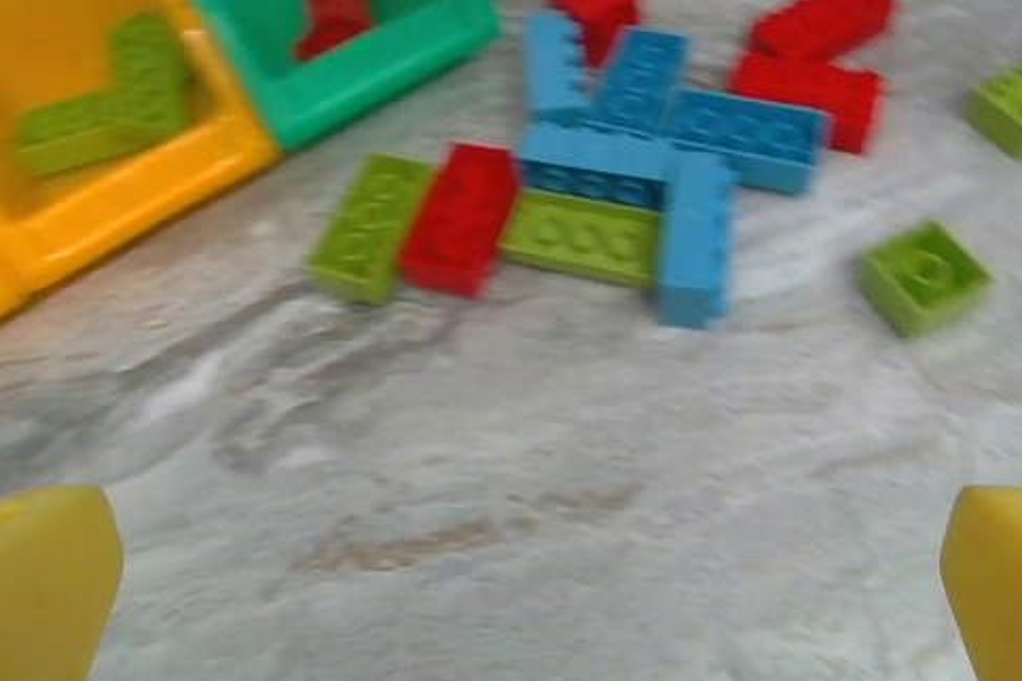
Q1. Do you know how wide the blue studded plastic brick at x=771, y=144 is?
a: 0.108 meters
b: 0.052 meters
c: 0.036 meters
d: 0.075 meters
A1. c: 0.036 meters

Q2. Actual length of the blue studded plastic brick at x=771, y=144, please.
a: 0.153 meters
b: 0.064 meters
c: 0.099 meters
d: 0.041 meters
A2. b: 0.064 meters

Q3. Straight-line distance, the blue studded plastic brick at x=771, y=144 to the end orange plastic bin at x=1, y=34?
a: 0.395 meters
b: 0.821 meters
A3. a: 0.395 meters

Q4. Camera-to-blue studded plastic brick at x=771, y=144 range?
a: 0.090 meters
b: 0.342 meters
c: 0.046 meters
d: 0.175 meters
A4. b: 0.342 meters

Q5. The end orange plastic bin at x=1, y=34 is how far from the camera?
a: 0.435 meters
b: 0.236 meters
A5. a: 0.435 meters

